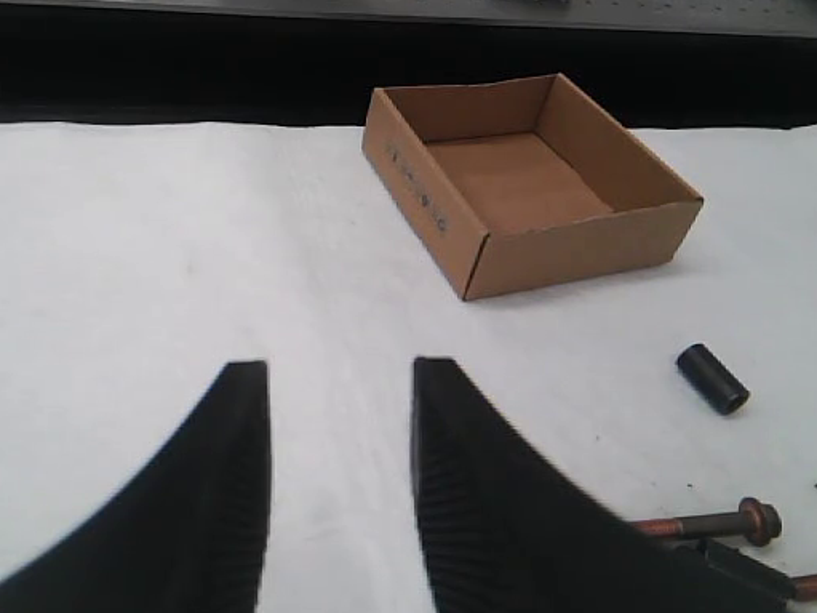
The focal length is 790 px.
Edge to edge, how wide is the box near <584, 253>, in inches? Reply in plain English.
Edge to edge, the box near <584, 253> spans 6.8 inches.
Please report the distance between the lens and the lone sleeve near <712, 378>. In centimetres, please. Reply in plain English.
From the viewpoint of this photo, the lone sleeve near <712, 378> is 40.5 centimetres away.
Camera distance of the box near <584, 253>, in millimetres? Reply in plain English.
The range from the camera to the box near <584, 253> is 450 millimetres.
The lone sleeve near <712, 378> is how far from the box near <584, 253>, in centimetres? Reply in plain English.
Going straight from the box near <584, 253> to the lone sleeve near <712, 378> covers 9.0 centimetres.
